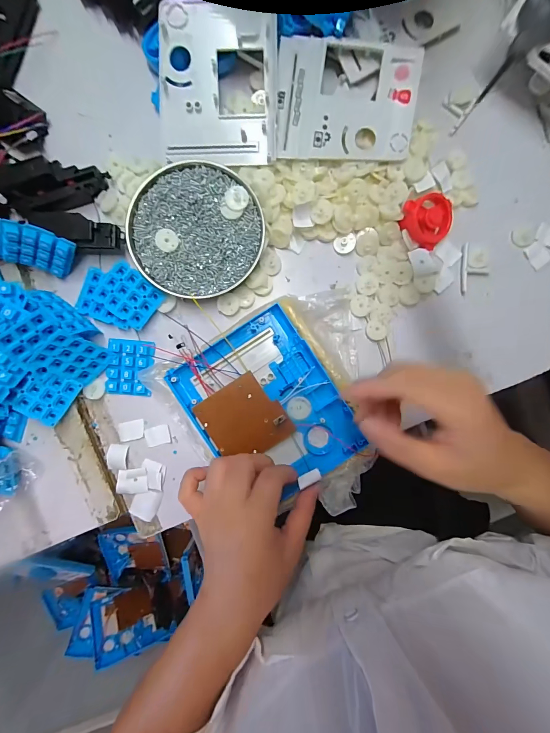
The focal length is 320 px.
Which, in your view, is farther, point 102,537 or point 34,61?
point 102,537

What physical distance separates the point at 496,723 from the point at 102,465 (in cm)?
35.3

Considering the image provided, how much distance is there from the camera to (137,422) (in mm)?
347

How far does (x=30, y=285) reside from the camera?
1.124 feet

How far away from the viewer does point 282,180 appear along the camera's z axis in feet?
1.094

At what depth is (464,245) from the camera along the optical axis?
0.346 metres

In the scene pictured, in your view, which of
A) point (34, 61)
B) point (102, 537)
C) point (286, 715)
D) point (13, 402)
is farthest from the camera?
point (102, 537)

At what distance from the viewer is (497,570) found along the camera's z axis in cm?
24.5

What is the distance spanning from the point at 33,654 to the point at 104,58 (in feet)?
3.972

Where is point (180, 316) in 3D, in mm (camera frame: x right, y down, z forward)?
(-103, -54, 344)

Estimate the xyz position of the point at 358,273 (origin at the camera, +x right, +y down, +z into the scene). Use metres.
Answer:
(0.090, -0.101, 0.344)

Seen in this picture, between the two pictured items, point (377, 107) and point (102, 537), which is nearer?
point (377, 107)

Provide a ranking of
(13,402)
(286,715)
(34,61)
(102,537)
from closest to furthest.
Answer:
(286,715)
(13,402)
(34,61)
(102,537)

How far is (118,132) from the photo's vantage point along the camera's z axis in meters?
0.347

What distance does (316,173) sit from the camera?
0.328 metres

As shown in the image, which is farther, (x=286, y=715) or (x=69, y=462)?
(x=69, y=462)

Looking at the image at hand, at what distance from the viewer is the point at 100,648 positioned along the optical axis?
25.79 inches

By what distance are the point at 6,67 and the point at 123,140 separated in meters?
0.132

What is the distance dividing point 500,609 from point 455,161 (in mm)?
405

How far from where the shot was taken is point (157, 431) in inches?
13.53

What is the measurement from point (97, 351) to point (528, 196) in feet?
1.611

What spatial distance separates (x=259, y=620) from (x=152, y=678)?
0.119m

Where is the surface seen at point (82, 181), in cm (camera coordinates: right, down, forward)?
(-19.8, -19.0, 32.6)
